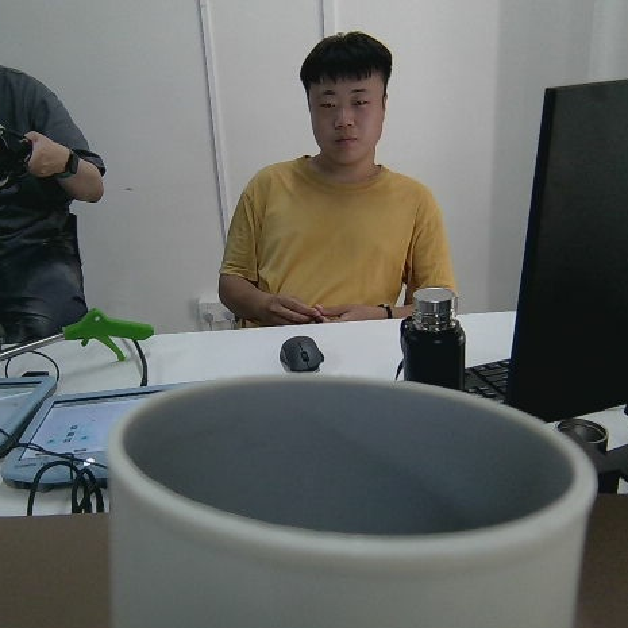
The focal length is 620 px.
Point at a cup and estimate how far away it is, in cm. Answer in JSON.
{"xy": [305, 512], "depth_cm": 15.4}
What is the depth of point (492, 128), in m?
2.27
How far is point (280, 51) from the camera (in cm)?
220.4
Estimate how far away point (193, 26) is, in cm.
218.3
